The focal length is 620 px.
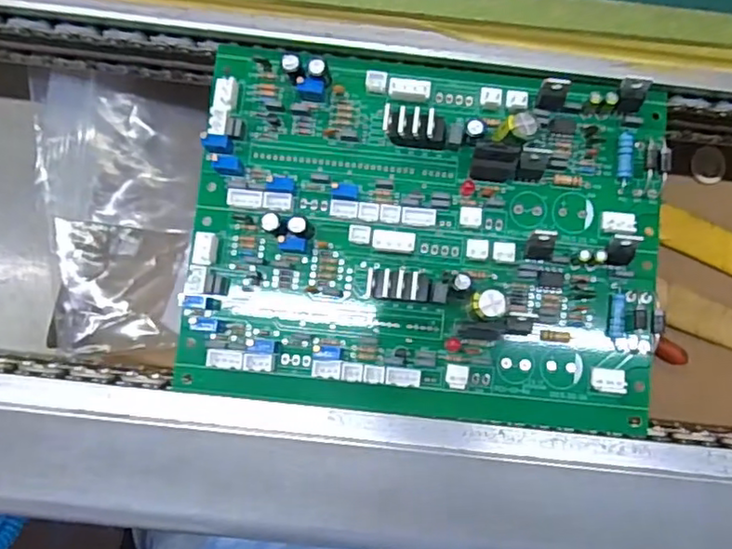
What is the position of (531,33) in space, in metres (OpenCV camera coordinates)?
(0.063, -0.092, 0.230)

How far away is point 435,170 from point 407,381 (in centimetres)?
8.2

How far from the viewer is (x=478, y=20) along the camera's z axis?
0.750ft

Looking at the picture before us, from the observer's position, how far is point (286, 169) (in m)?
0.242

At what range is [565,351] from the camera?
229mm

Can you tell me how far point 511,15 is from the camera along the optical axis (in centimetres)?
22.8

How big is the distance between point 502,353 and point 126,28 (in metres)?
0.196

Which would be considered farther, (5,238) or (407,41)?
(5,238)

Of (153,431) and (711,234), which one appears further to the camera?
(711,234)

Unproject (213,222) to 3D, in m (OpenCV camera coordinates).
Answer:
(-0.058, -0.020, 0.242)

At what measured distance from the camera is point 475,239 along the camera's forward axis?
0.760ft

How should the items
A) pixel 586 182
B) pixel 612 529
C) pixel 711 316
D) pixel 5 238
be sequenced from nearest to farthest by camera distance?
pixel 612 529
pixel 586 182
pixel 711 316
pixel 5 238

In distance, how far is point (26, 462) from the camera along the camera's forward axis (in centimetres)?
22.1

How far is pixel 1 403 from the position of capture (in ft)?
0.741

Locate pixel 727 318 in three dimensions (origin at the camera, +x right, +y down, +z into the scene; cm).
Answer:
(19.5, 2.4, 31.5)

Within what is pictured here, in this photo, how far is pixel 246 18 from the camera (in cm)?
24.4

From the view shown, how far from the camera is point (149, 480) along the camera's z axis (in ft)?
0.726

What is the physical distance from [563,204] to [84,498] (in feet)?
0.665

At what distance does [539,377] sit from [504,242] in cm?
5.3

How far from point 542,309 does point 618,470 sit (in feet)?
0.209

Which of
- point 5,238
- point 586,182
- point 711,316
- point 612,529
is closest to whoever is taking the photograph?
point 612,529

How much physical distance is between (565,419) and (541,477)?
0.086ft

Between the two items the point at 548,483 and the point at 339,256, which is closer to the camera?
the point at 548,483
